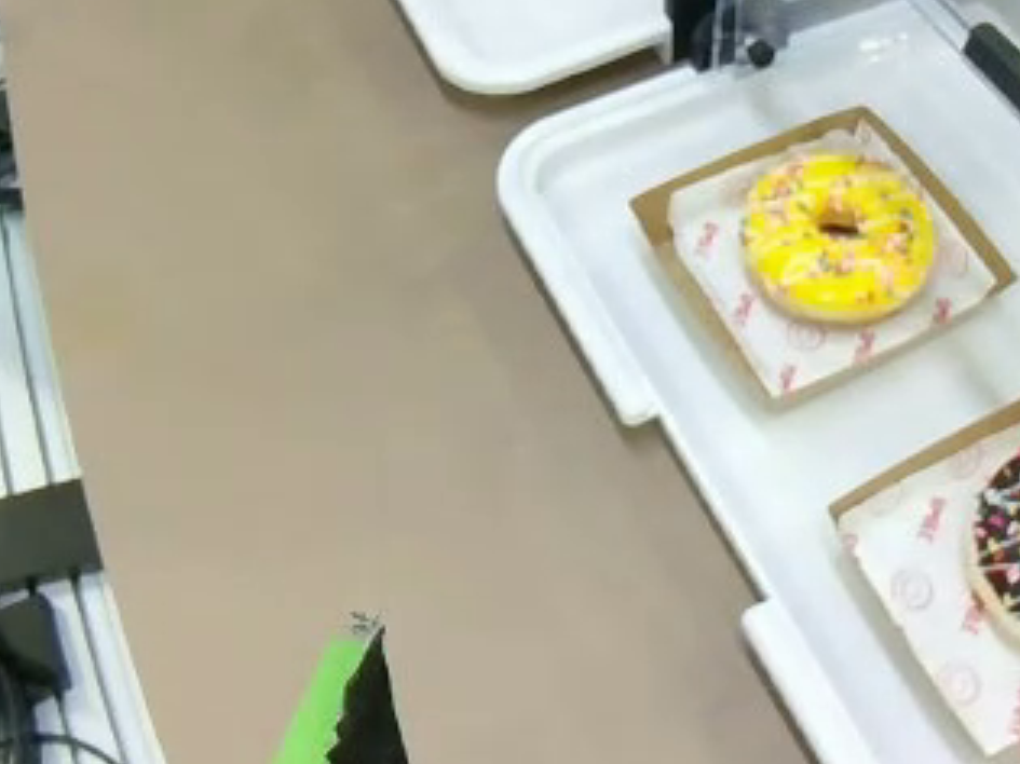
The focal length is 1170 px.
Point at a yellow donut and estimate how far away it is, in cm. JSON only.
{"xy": [837, 231], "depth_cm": 55.2}
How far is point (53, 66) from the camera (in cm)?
67.3
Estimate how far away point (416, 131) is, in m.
0.631
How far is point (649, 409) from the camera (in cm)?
50.4
